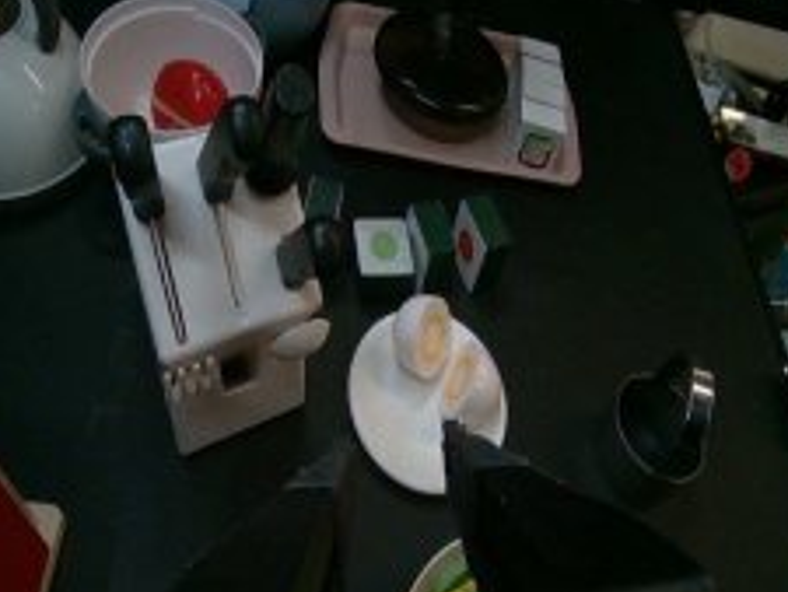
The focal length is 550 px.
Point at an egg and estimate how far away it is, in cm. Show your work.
Pixel: (422, 331)
Edges: (394, 338), (450, 338)
Apparent span = 450 - 394 = 56 px
Actual span ≈ 3.6 cm
Depth = focal length × actual span / apparent span = 550 × 3.6 / 56 = 35.4 cm
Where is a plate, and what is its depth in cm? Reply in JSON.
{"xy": [397, 418], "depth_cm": 33.6}
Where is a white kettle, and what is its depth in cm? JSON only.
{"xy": [12, 75], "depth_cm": 34.1}
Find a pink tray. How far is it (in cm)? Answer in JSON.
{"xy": [351, 106], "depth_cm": 46.4}
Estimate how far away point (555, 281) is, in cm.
41.9
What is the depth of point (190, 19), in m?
0.41
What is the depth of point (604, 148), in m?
0.50
